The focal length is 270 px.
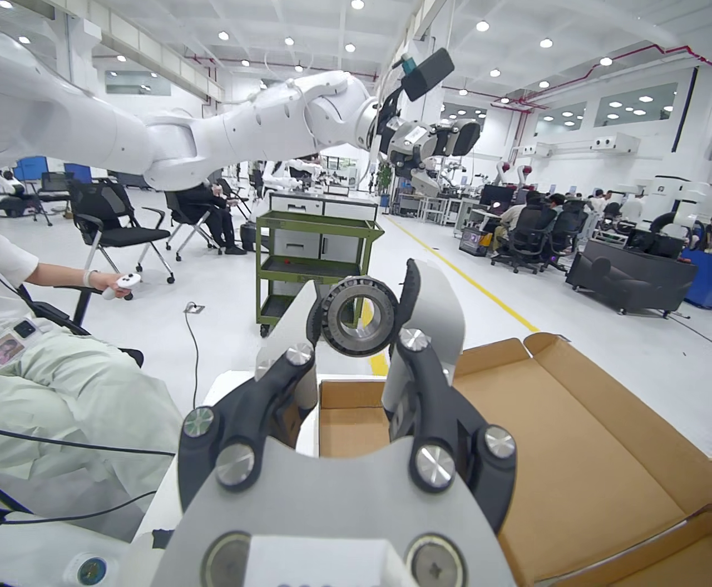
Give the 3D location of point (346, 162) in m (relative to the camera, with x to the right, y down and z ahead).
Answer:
(-0.103, -2.555, 5.667)

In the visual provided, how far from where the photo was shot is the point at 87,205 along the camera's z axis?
1.62 meters

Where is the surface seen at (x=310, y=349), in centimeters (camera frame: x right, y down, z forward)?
(-1.4, 2.3, 8.7)

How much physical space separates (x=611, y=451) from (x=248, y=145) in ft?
2.35

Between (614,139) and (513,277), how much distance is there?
4.06 meters

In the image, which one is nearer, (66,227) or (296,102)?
(296,102)

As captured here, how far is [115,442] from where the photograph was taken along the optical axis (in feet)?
1.61

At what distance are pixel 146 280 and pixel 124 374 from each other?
6.315 ft

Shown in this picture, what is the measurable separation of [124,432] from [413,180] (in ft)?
2.37

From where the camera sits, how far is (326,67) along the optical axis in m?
6.18

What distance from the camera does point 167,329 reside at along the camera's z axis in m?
1.56

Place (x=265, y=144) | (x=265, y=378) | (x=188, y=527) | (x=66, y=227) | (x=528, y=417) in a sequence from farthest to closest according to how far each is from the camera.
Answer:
(x=66, y=227), (x=265, y=144), (x=528, y=417), (x=265, y=378), (x=188, y=527)

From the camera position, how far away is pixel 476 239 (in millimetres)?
3913

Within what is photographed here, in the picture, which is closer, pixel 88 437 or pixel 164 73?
pixel 88 437

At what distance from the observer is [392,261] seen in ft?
10.33

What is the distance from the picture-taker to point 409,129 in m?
0.40

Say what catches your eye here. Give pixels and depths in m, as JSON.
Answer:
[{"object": "open cardboard box", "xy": [557, 445], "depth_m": 0.352}]

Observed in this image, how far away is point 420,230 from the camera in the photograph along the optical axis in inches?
197.46
